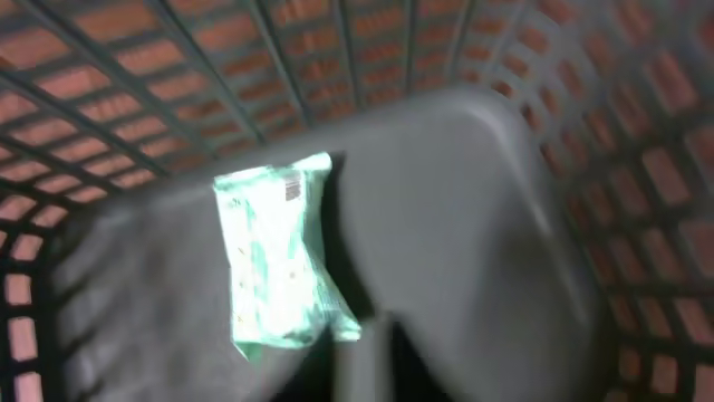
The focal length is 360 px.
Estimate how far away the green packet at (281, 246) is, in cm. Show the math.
Physical size: about 12.0 cm
Opposite edges: (267, 166), (299, 349)
Size in pixels = sqrt((299 - 267)^2 + (349 - 166)^2) = 186 px
Depth = focal length * physical size / size in pixels = 360 * 12.0 / 186 = 23.2 cm
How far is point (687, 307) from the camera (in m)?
0.169
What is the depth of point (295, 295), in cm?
22.3
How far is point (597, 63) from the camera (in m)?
0.172
